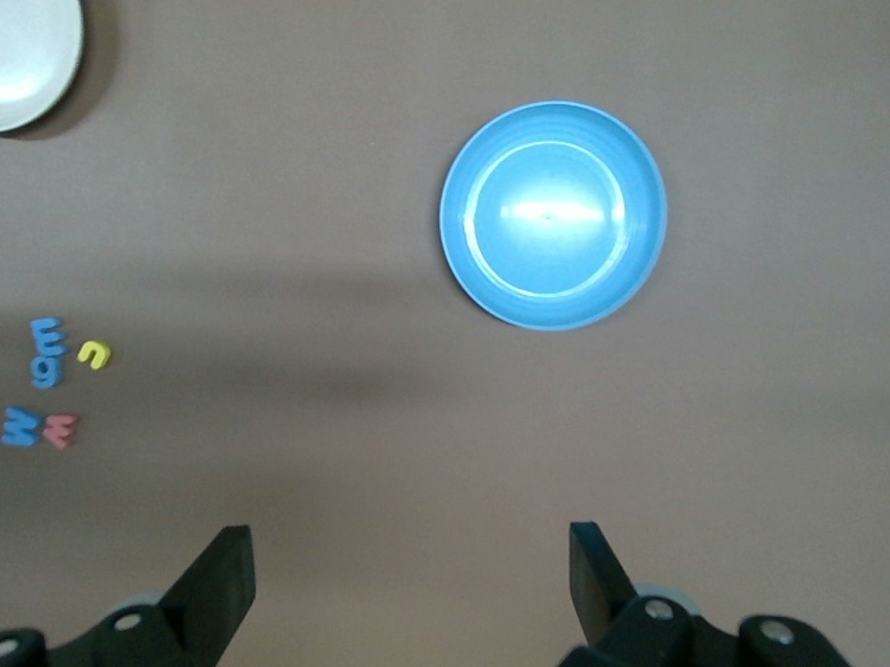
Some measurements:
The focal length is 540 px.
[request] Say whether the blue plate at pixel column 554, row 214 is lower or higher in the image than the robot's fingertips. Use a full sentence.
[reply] In the image, the blue plate at pixel column 554, row 214 appears higher than the robot's fingertips.
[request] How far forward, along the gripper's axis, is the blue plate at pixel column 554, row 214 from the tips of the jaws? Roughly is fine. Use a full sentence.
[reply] Along where the gripper points, the separation between its tips and the blue plate at pixel column 554, row 214 is 34cm.
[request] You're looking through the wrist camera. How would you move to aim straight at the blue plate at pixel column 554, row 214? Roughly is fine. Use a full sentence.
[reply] To face the blue plate at pixel column 554, row 214 head-on, the hand should translate 11cm to the right and 13cm up.
